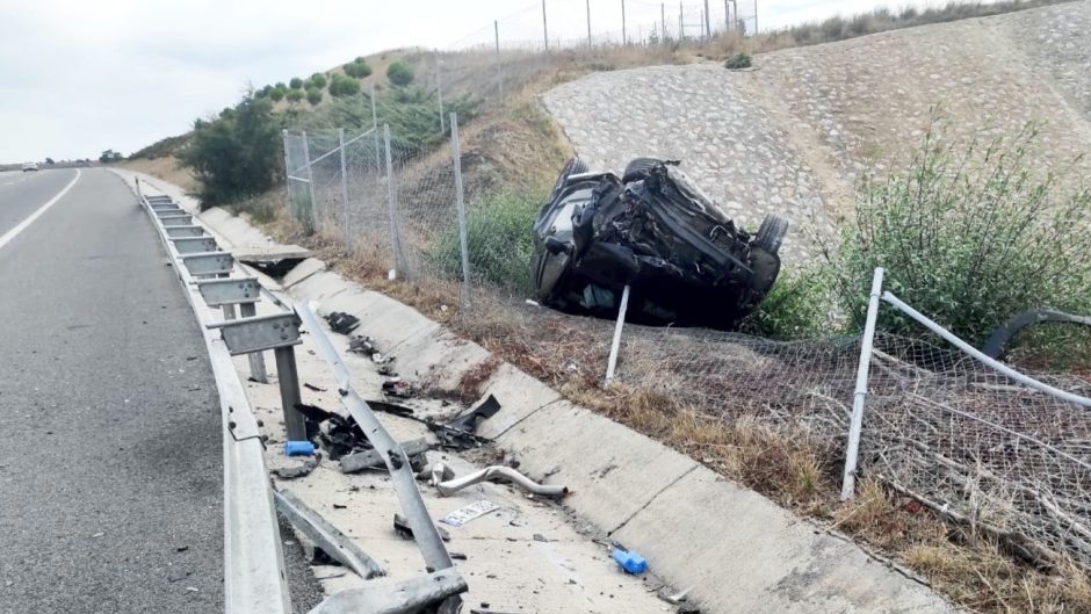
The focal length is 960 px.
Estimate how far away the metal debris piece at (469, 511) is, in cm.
595.7
